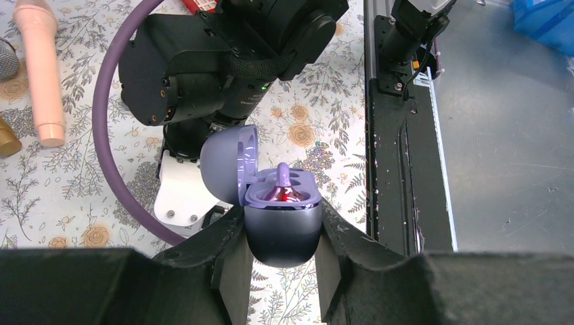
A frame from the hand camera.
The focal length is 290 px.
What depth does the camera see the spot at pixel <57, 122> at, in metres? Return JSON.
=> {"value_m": 0.370}
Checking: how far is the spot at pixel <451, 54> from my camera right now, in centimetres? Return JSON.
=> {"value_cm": 61.2}
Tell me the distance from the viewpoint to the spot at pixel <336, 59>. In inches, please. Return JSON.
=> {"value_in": 21.4}
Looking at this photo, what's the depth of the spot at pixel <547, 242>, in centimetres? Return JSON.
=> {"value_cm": 47.0}
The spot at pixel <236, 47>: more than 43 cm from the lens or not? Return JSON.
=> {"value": false}
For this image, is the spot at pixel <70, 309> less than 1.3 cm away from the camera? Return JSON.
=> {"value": false}
